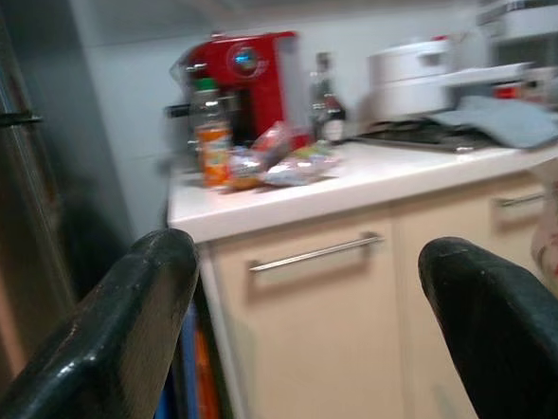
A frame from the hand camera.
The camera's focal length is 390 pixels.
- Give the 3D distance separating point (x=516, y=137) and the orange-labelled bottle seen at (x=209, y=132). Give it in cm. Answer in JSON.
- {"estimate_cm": 50.7}
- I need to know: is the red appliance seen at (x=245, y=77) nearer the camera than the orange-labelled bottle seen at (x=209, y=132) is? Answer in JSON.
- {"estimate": false}
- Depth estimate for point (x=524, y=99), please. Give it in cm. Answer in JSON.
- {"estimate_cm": 98.2}
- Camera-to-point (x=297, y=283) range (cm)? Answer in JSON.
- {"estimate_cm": 56.4}
